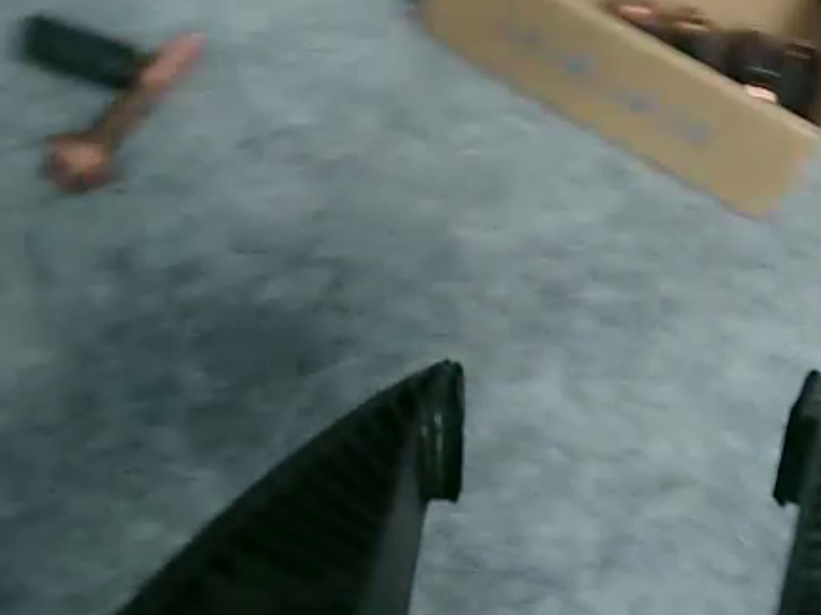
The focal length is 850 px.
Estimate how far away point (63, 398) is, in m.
0.227
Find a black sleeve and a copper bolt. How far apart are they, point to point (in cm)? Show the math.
Black sleeve: pixel (80, 53), depth ≈ 27.3 cm
Copper bolt: pixel (118, 120), depth ≈ 26.8 cm
Difference across the image ≈ 2.6 cm
Depth difference = 27.3 − 26.8 = 0.5 cm
Distance = √(difference across the image² + depth difference²) = √(2.6² + 0.5²) = 2.6 cm
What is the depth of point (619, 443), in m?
0.255
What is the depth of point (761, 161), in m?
0.298
